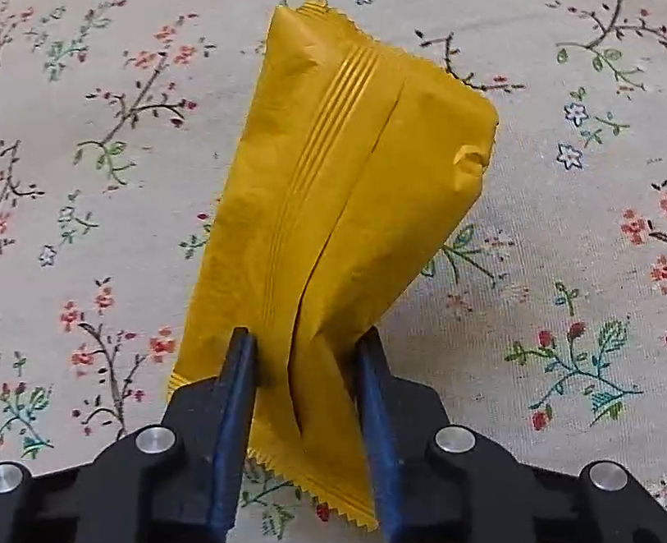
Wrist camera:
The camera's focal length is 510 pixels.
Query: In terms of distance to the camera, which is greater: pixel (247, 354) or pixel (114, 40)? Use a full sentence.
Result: In terms of distance to the camera, between pixel (247, 354) and pixel (114, 40) the larger belongs to pixel (114, 40).
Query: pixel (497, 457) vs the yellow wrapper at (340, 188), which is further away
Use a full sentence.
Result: Between pixel (497, 457) and the yellow wrapper at (340, 188), the greater distance from the camera belongs to the yellow wrapper at (340, 188).
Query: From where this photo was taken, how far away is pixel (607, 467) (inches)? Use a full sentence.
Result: Measured from the camera, pixel (607, 467) is 2.8 inches away.
